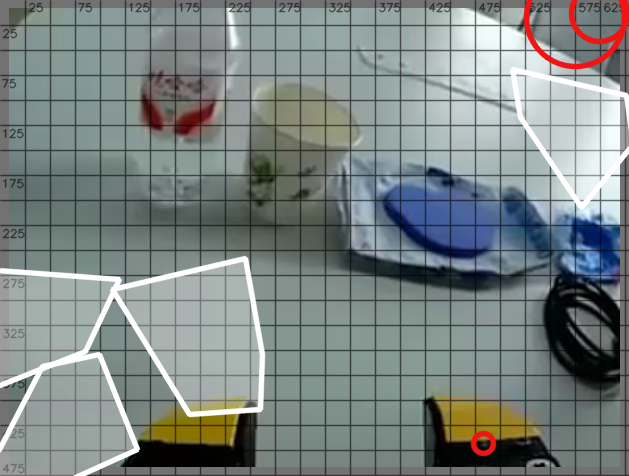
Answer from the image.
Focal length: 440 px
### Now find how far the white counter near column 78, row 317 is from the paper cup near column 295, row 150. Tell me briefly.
approx 15.8cm

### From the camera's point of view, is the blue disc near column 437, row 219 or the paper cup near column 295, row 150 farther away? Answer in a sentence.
That would be the blue disc.

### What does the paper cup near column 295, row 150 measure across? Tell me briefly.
Something like 6.1cm.

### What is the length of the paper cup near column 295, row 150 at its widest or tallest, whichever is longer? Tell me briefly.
Maybe 9.3cm.

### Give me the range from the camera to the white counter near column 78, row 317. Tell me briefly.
Looks like 20.4cm.

